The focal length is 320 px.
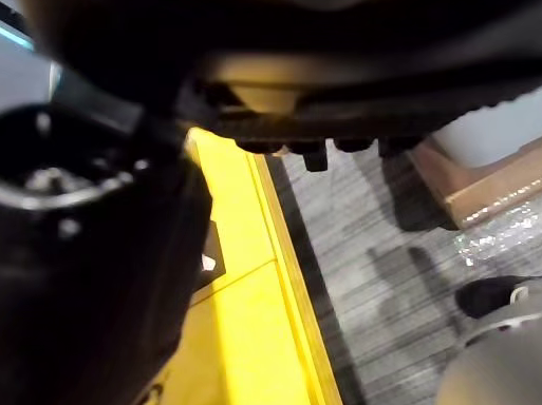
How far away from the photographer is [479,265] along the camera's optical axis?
0.581 m

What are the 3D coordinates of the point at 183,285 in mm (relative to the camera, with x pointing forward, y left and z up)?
(63, 17, -16)

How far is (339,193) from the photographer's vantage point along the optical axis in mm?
789

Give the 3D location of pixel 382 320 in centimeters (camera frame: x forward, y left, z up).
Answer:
(65.2, -23.4, -24.8)

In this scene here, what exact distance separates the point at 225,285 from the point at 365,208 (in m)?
0.363

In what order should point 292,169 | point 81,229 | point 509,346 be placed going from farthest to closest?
point 292,169 > point 509,346 > point 81,229

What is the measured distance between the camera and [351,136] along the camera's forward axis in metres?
0.085

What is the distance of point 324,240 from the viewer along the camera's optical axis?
2.535ft

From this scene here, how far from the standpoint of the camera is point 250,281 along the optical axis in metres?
0.583

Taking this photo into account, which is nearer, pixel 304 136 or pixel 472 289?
pixel 304 136

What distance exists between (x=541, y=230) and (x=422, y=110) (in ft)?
2.188

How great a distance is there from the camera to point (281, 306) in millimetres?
541

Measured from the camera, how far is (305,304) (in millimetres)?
571

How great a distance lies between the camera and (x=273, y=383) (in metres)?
0.512

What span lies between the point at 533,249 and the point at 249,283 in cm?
51.6

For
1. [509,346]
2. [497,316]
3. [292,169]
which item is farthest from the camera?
[292,169]

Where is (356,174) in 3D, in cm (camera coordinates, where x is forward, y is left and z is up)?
(77.7, -21.1, 6.8)

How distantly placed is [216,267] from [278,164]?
0.395 meters

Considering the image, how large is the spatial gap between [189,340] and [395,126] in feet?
2.084

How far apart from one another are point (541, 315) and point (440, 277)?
1.881 ft

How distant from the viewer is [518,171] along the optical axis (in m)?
0.456

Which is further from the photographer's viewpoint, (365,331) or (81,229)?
(365,331)

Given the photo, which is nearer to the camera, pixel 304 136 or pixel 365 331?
pixel 304 136
